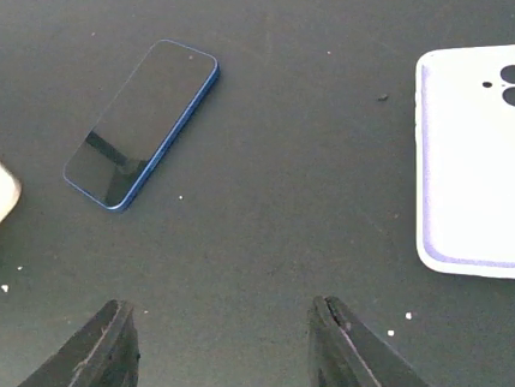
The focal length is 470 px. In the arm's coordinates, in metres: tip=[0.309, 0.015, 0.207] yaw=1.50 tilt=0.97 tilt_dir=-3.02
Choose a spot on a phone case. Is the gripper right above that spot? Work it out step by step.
Phone case: at (492, 200)
Going straight down, the gripper lands at: (319, 379)
Error right in the image ≈ 0.111 m
Error up in the image ≈ 0.092 m
Image right, in the arm's axes = (cos(yaw), sin(yaw)) = (cos(1.50), sin(1.50)) = (0.071, 0.997)
Image up, in the arm's axes = (-sin(yaw), cos(yaw)) = (-0.997, 0.071)
Move = error right × image right + error up × image up = 0.111 × (0.071, 0.997) + 0.092 × (-0.997, 0.071) = (-0.084, 0.117) m
New position = tip + move = (0.309, 0.015) + (-0.084, 0.117) = (0.225, 0.132) m
Length of the move = √((-0.084)² + 0.117²) = 0.144 m
Lined up (within 0.02 m)? 0.144 ≥ 0.02, so no
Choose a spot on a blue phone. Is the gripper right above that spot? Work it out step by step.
Blue phone: at (119, 154)
Going straight down, the gripper lands at: (319, 379)
Error right in the image ≈ -0.138 m
Error up in the image ≈ 0.164 m
Image right, in the arm's axes = (cos(yaw), sin(yaw)) = (cos(1.50), sin(1.50)) = (0.071, 0.997)
Image up, in the arm's axes = (-sin(yaw), cos(yaw)) = (-0.997, 0.071)
Move = error right × image right + error up × image up = -0.138 × (0.071, 0.997) + 0.164 × (-0.997, 0.071) = (-0.173, -0.126) m
New position = tip + move = (0.309, 0.015) + (-0.173, -0.126) = (0.136, -0.111) m
Length of the move = √((-0.173)² + (-0.126)²) = 0.214 m
Lined up (within 0.02 m)? 0.214 ≥ 0.02, so no
